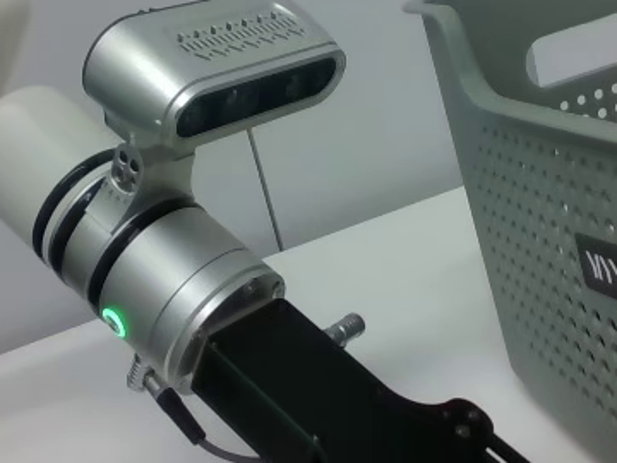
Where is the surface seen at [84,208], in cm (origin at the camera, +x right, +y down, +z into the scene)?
(-9.2, -1.0, 42.5)

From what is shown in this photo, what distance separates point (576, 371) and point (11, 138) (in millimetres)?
258

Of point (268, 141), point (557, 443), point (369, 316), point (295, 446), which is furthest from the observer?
point (268, 141)

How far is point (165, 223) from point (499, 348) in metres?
0.230

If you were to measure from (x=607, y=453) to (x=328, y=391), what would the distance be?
130 millimetres

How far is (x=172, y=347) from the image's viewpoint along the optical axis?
1.302ft

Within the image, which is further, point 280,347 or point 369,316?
point 369,316

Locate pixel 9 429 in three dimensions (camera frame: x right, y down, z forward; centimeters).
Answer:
(-17.9, 11.8, 62.8)

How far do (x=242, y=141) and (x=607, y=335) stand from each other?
17.97 inches

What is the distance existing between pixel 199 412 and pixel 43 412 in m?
0.115

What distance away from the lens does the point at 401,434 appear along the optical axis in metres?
0.370

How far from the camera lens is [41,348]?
2.425ft

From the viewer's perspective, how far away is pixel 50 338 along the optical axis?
75.4 cm

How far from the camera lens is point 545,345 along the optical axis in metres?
0.457

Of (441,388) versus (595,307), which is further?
(441,388)

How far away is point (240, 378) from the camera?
380 millimetres

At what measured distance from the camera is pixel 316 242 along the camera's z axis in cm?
80.7

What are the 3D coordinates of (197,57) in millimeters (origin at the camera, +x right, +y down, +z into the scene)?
(-41, -64, 378)

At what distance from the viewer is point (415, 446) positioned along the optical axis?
367 mm

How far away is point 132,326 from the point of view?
0.411 metres

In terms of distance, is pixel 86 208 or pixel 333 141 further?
pixel 333 141

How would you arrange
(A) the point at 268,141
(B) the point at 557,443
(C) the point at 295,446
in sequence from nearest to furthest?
1. (C) the point at 295,446
2. (B) the point at 557,443
3. (A) the point at 268,141

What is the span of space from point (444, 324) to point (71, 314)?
319 millimetres
